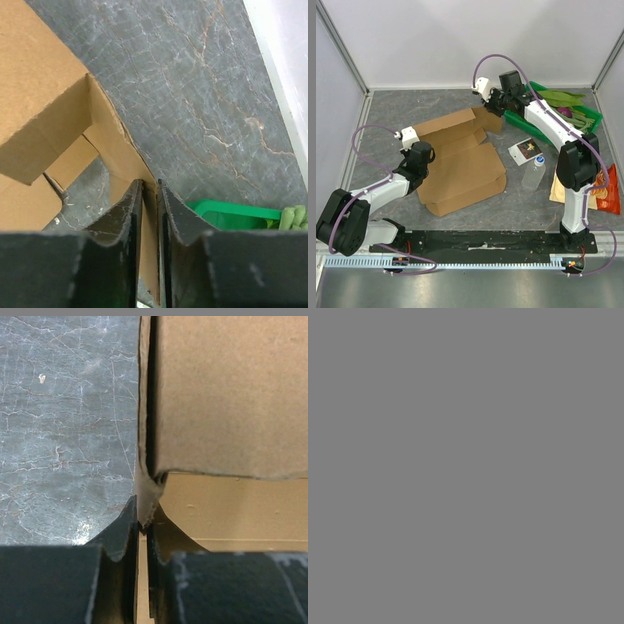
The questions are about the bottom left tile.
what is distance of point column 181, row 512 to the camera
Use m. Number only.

0.22

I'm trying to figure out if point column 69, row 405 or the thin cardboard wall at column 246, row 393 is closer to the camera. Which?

thin cardboard wall at column 246, row 393

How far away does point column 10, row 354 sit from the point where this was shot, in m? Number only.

0.25

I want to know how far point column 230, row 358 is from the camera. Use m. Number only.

0.08

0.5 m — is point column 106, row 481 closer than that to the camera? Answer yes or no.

yes

